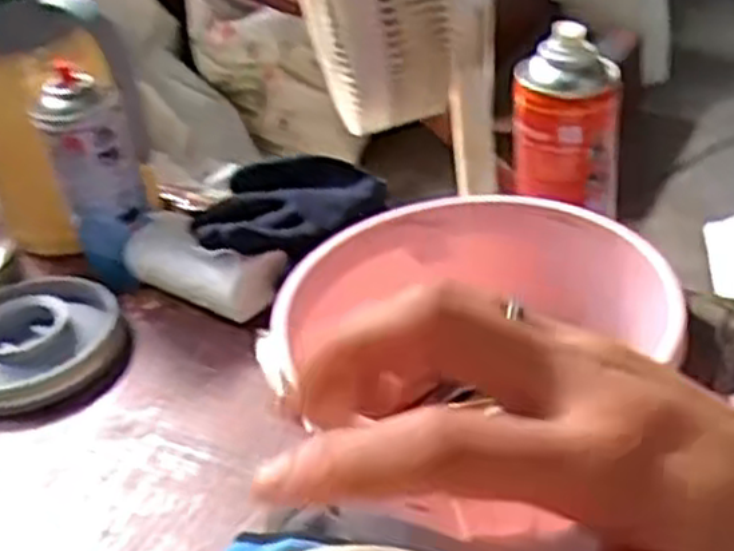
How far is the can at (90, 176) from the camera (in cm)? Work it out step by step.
Edge pixels: (54, 67), (135, 283)
Physical size ≈ 18.7 cm
Size in pixels = √((135 − 54)² + (283 − 67)²) = 231 px
Focal length ≈ 980 px
Distance = focal length × physical size ÷ size in pixels = 980 × 18.7 ÷ 231 = 79.3 cm
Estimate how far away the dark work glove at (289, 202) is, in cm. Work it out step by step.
Edge pixels: (201, 211), (383, 211)
Physical size ≈ 15.1 cm
Size in pixels = 383 − 201 = 182 px
Distance = focal length × physical size ÷ size in pixels = 980 × 15.1 ÷ 182 = 81.3 cm
